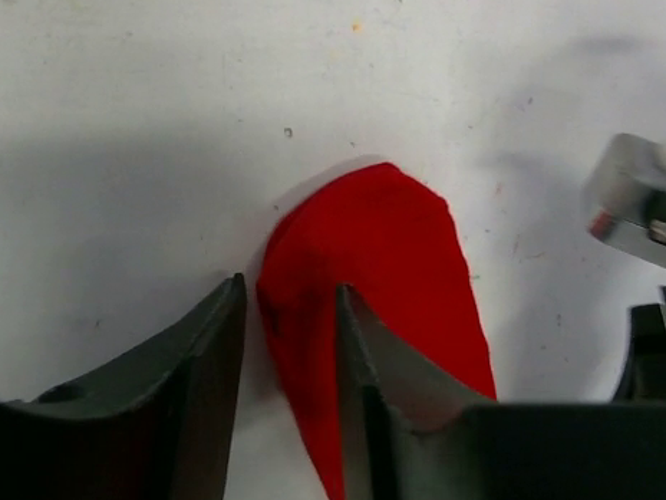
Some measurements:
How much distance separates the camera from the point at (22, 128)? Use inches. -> 5 inches
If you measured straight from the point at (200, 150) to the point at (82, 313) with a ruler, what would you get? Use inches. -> 2 inches
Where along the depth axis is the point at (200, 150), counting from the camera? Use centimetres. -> 15 centimetres
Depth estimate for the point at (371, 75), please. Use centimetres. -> 18 centimetres
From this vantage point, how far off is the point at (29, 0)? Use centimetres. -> 12 centimetres
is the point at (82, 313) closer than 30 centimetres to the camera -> yep
